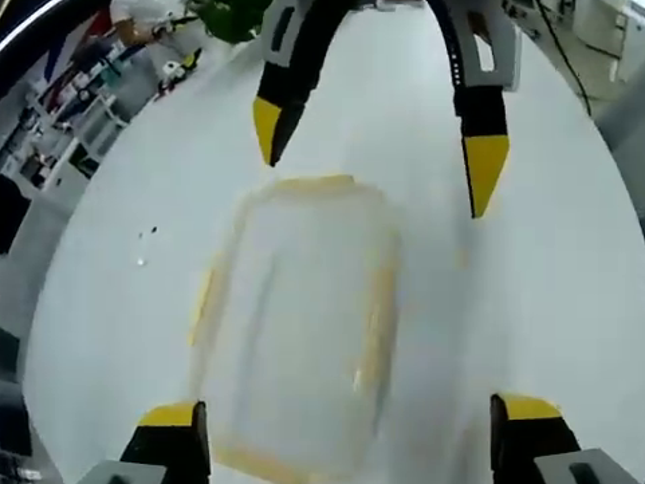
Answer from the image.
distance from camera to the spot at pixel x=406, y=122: 29.9 cm
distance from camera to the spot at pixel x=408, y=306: 19.8 cm
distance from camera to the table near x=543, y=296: 16.4 cm
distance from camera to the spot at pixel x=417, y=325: 18.9 cm
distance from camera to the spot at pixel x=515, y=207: 20.7 cm
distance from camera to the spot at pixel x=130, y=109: 200.6 cm
